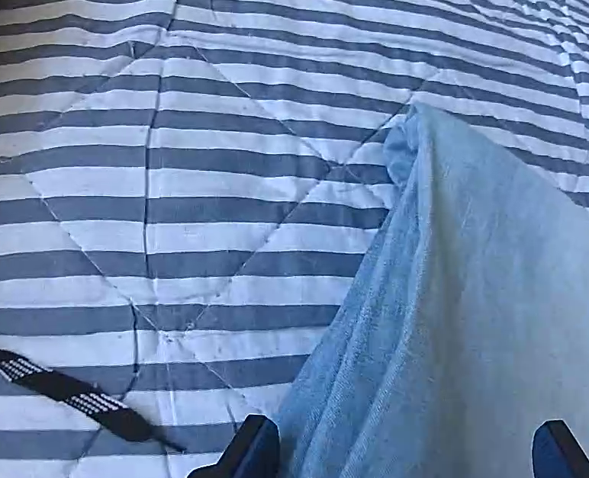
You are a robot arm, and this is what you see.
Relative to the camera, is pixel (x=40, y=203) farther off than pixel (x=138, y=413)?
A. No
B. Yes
B
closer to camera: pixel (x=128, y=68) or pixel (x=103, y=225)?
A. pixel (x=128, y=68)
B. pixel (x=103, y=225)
B
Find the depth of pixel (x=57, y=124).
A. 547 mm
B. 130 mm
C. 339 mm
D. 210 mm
D
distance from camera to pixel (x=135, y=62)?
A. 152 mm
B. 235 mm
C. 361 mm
B
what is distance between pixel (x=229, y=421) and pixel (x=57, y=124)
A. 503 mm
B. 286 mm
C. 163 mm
C
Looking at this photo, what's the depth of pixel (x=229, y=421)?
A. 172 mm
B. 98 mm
A
